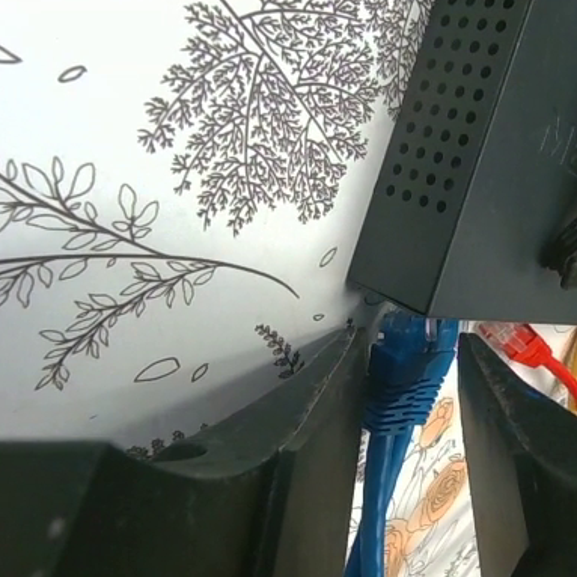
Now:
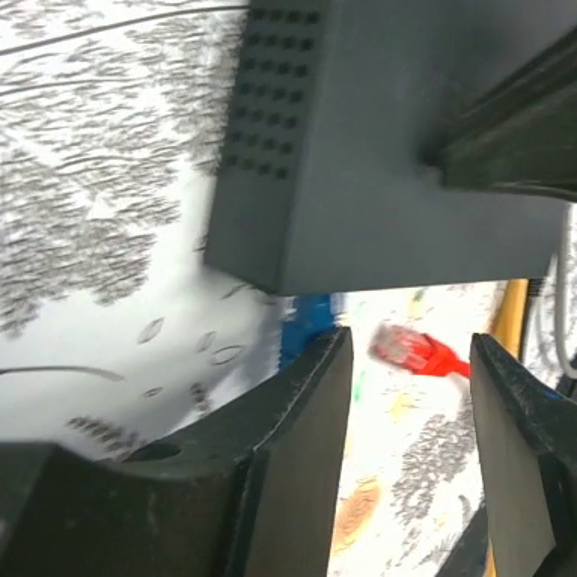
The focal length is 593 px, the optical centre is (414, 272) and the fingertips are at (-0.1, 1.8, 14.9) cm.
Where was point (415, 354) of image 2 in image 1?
[517, 337]
